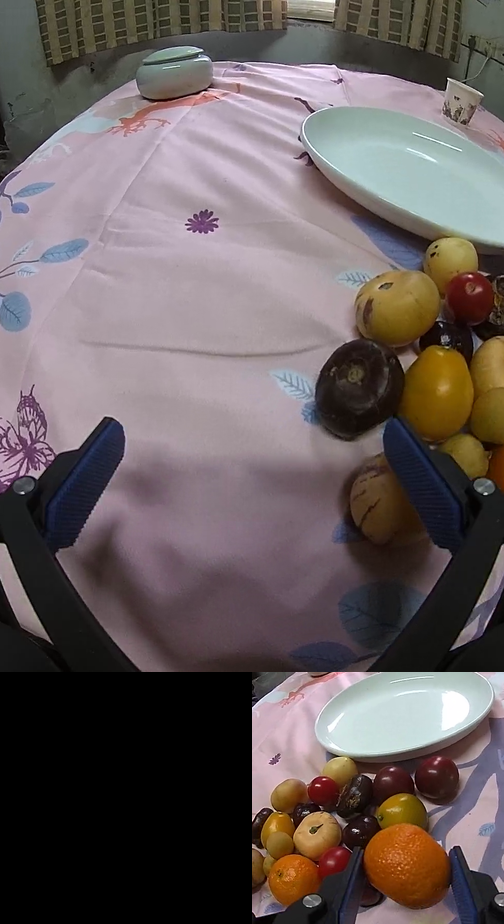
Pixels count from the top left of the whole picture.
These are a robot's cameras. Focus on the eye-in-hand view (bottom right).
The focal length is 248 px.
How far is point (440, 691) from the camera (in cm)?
37.6
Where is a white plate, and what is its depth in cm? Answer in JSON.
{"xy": [331, 729], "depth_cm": 34.5}
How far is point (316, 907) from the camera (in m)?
0.07
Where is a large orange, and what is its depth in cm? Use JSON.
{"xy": [408, 865], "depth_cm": 10.5}
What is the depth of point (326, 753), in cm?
33.0
